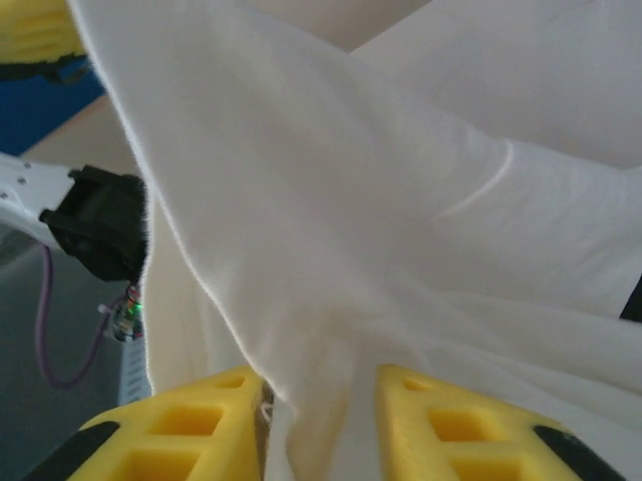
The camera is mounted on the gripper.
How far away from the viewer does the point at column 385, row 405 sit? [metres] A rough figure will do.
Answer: ~0.08 metres
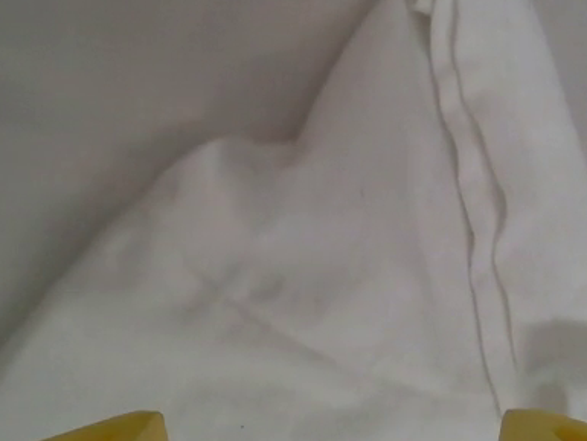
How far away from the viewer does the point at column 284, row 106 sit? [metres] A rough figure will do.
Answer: ~0.17 metres
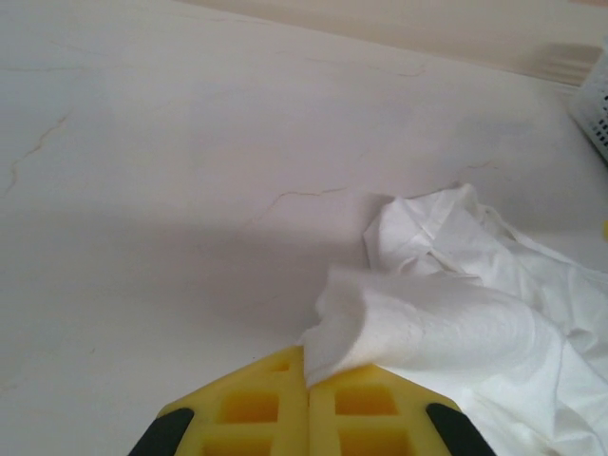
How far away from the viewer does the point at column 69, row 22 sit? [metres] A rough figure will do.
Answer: ~0.40 metres
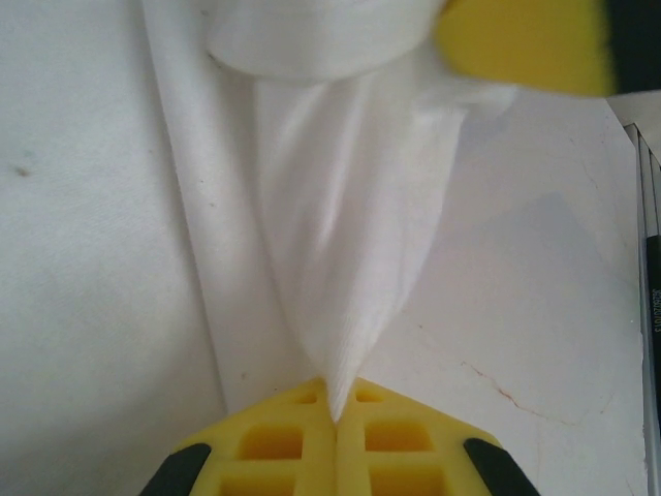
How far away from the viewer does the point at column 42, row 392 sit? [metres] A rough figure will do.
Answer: ~0.07 metres
